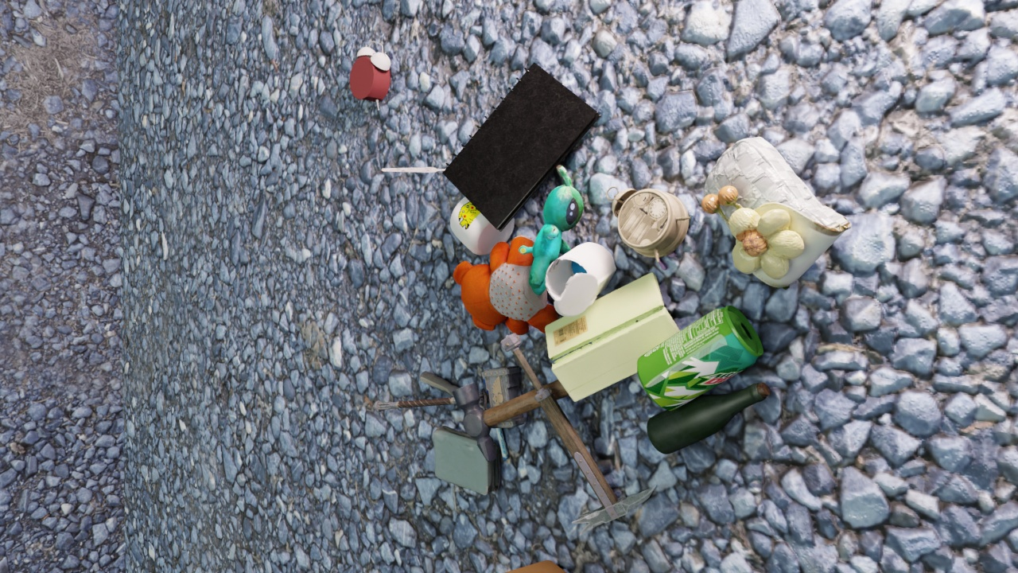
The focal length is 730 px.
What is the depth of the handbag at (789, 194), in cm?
86.5
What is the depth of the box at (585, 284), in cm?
103.9
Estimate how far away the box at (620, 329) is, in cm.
103.4
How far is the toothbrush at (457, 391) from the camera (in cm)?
133.1
